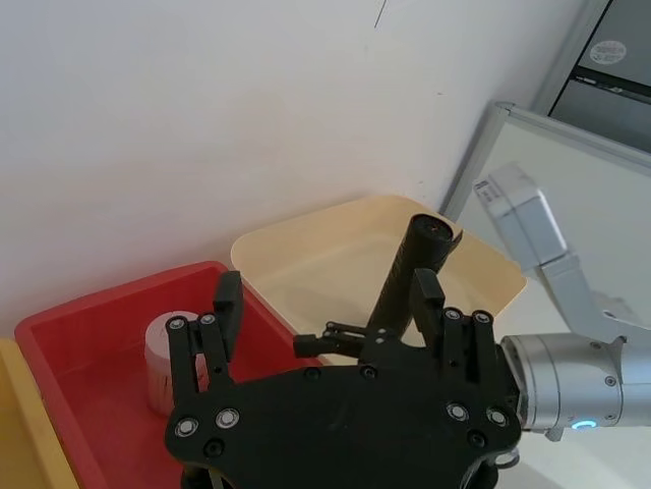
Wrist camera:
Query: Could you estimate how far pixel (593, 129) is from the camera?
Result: 0.938 m
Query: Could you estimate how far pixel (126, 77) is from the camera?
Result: 0.310 m
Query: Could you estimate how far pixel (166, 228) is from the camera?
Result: 0.416 m
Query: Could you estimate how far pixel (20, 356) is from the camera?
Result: 0.284 m
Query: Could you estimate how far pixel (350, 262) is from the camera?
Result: 0.599 m
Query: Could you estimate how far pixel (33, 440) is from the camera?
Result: 0.242 m
